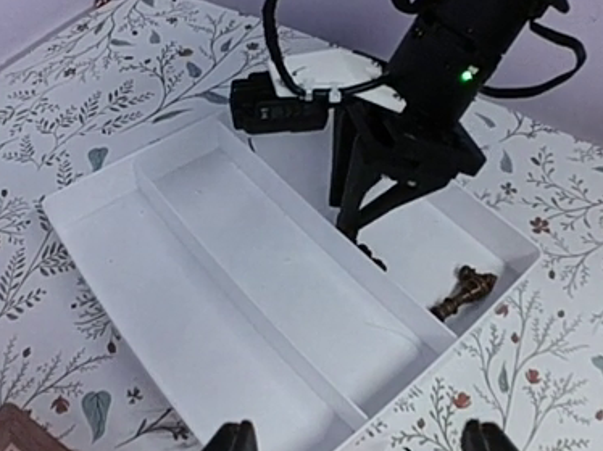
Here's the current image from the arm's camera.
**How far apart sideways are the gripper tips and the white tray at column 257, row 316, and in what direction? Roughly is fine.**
About 7 centimeters to the left, I think.

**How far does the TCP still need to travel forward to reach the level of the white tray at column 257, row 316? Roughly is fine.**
Looks like 20 centimeters.

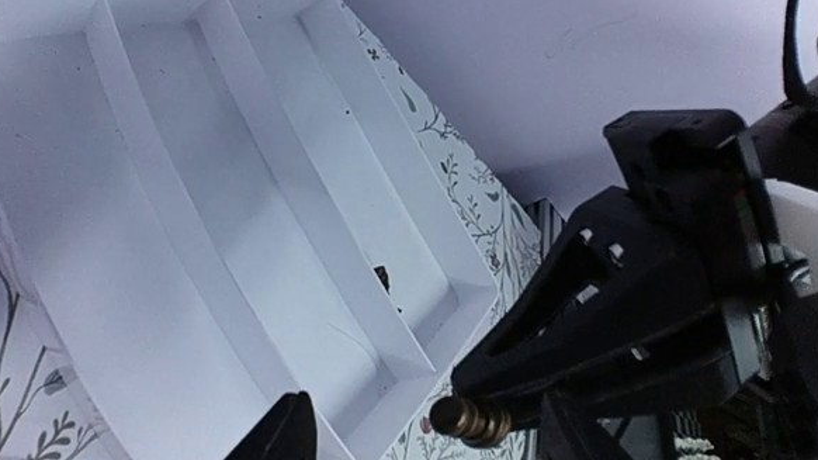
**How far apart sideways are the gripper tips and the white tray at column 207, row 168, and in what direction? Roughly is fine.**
About 12 centimeters to the left, I think.

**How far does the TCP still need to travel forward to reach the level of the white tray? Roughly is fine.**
Looks like 15 centimeters.

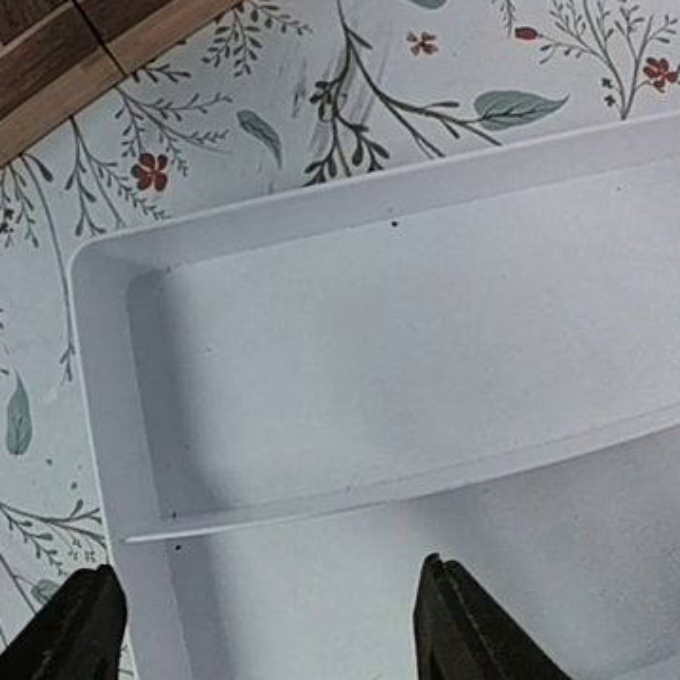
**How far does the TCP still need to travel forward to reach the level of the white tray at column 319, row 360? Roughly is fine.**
Looks like 10 centimeters.

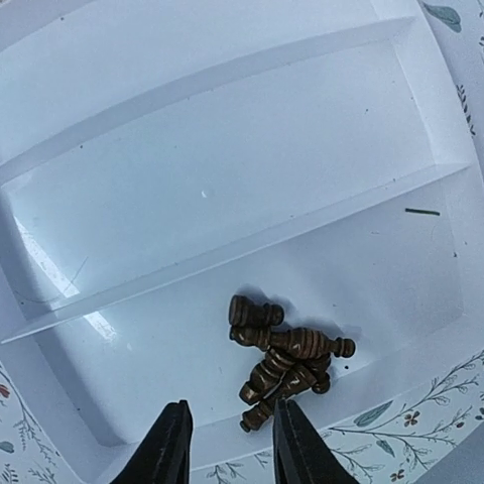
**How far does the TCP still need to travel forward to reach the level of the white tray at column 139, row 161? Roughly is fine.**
Looks like 10 centimeters.

